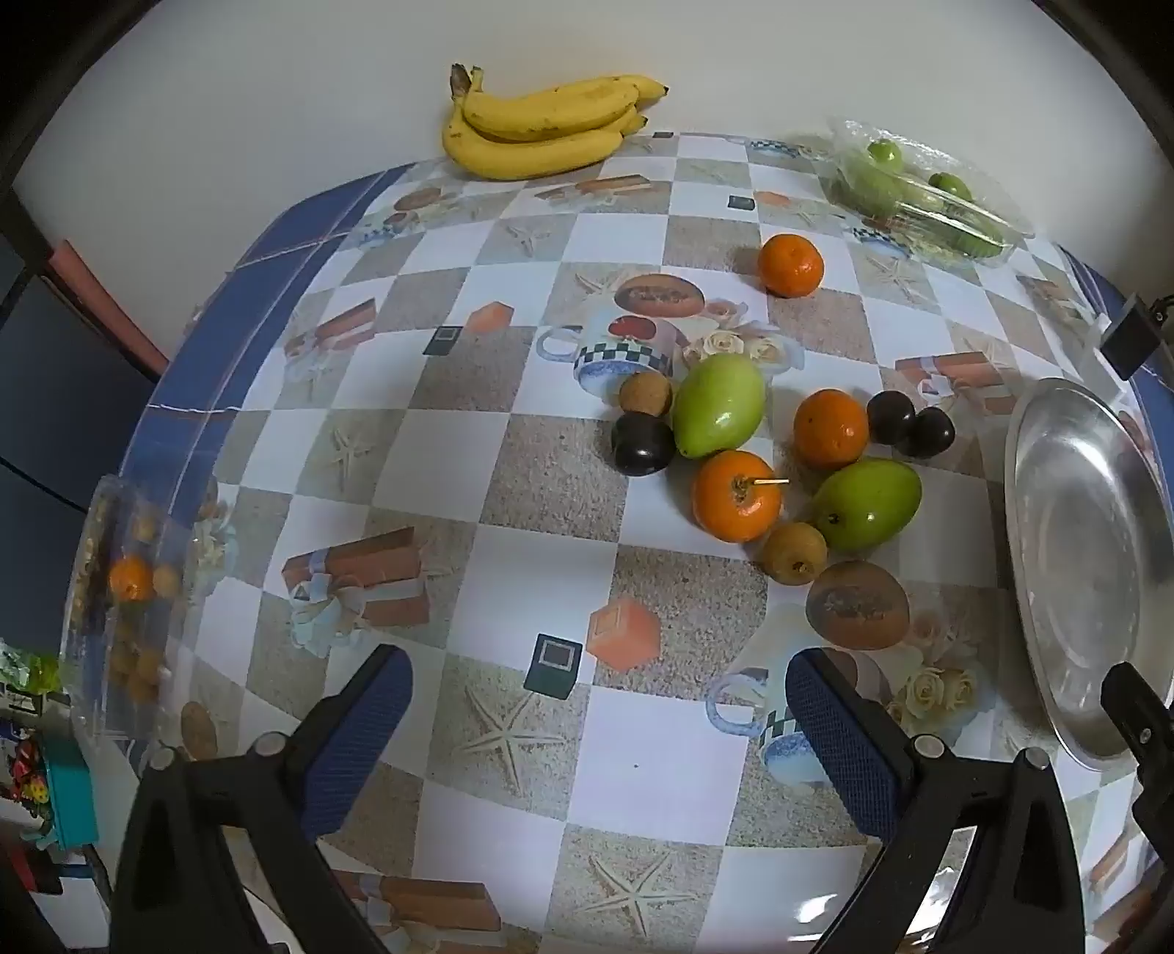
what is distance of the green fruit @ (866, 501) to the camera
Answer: around 15.6 centimetres
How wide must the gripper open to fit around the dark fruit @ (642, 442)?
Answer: around 2.7 centimetres
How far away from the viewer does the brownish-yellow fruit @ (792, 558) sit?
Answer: around 16.4 centimetres
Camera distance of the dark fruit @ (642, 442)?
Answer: around 18.9 centimetres
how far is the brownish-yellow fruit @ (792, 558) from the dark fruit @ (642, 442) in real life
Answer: around 7.9 centimetres
